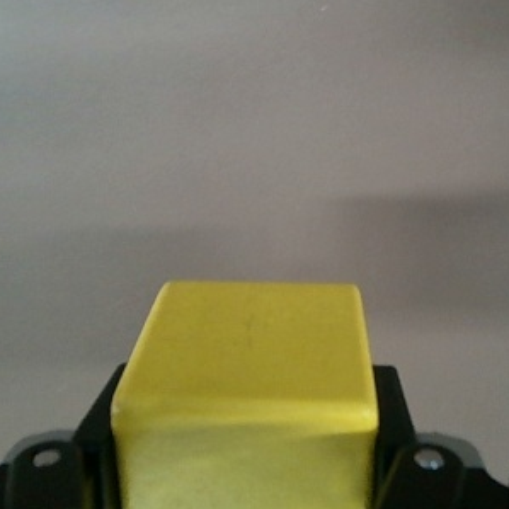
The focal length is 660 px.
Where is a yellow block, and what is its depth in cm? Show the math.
Pixel: (247, 406)
Edge pixels: (111, 424), (378, 424)
Apparent size = 378 - 111 = 267 px
Actual size ≈ 5.0 cm
Depth = focal length * actual size / apparent size = 660 * 5.0 / 267 = 12.4 cm
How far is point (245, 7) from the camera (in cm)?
23.0
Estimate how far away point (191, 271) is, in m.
0.264
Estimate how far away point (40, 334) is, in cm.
28.1
